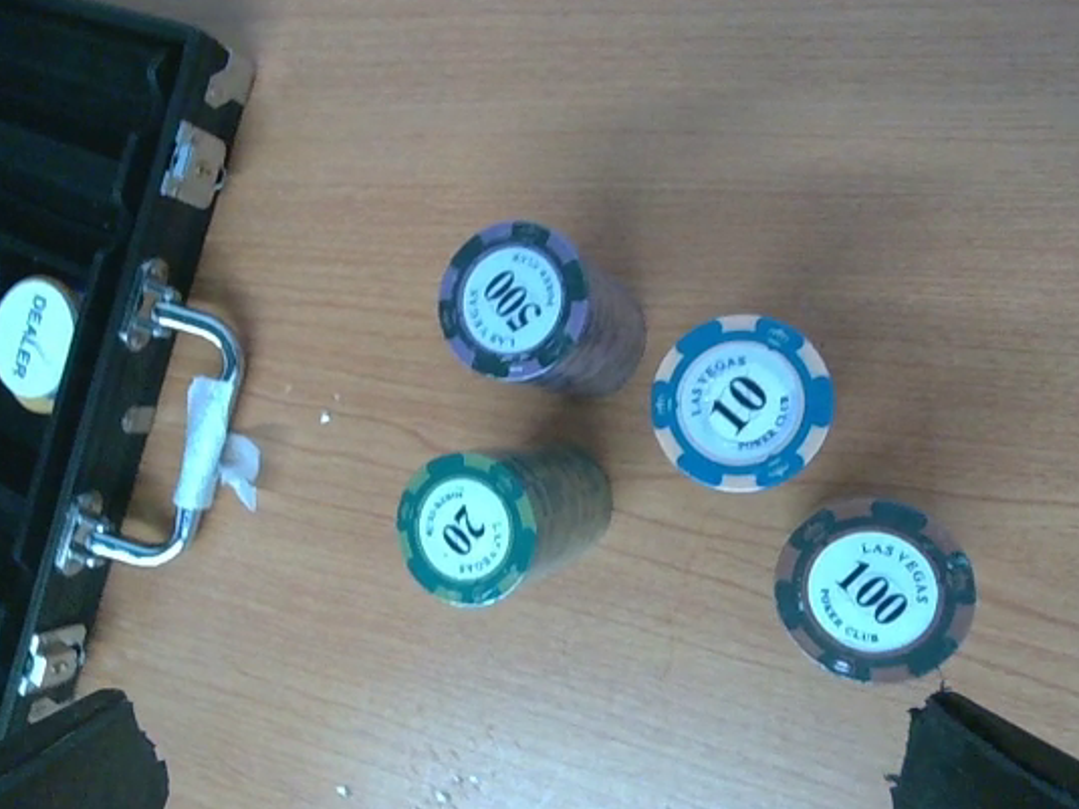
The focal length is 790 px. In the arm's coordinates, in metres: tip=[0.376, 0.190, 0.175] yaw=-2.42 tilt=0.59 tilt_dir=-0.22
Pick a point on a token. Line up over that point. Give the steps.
Token: pixel (874, 586)
Where the gripper would land: (715, 571)
Gap right in the picture ~ 0.043 m
Gap up in the picture ~ 0.006 m
Picture right, in the arm's axes = (cos(yaw), sin(yaw)) = (cos(-2.42), sin(-2.42)) = (-0.751, -0.661)
Picture up, in the arm's axes = (-sin(yaw), cos(yaw)) = (0.661, -0.751)
Move = gap right * picture right + gap up * picture up = 0.043 * (-0.751, -0.661) + 0.006 * (0.661, -0.751) = (-0.028, -0.033) m
New position = tip + move = (0.376, 0.190) + (-0.028, -0.033) = (0.348, 0.157) m
Distance to move = sqrt((-0.028)**2 + (-0.033)**2) = 0.043 m
Lined up before moving (within 0.02 m)? 0.043 >= 0.02, so no
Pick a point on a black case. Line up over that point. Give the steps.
Black case: pixel (99, 111)
Where the gripper would land: (715, 571)
Gap right in the picture ~ -0.242 m
Gap up in the picture ~ 0.174 m
Picture right, in the arm's axes = (cos(yaw), sin(yaw)) = (cos(-2.42), sin(-2.42)) = (-0.751, -0.661)
Picture up, in the arm's axes = (-sin(yaw), cos(yaw)) = (0.661, -0.751)
Move = gap right * picture right + gap up * picture up = -0.242 * (-0.751, -0.661) + 0.174 * (0.661, -0.751) = (0.297, 0.029) m
New position = tip + move = (0.376, 0.190) + (0.297, 0.029) = (0.673, 0.219) m
Distance to move = sqrt(0.297**2 + 0.029**2) = 0.298 m
Lined up before moving (within 0.02 m)? 0.298 >= 0.02, so no
